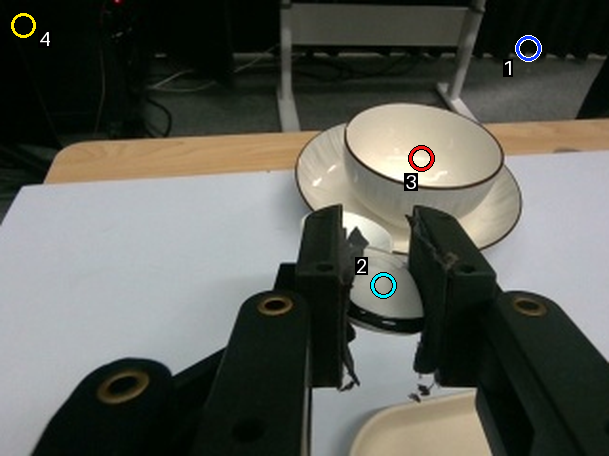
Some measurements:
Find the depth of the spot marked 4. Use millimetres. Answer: 1162 mm
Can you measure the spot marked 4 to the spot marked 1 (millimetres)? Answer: 2300 mm
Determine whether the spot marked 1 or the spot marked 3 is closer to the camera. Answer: the spot marked 3
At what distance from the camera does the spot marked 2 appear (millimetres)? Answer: 96 mm
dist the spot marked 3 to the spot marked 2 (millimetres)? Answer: 265 mm
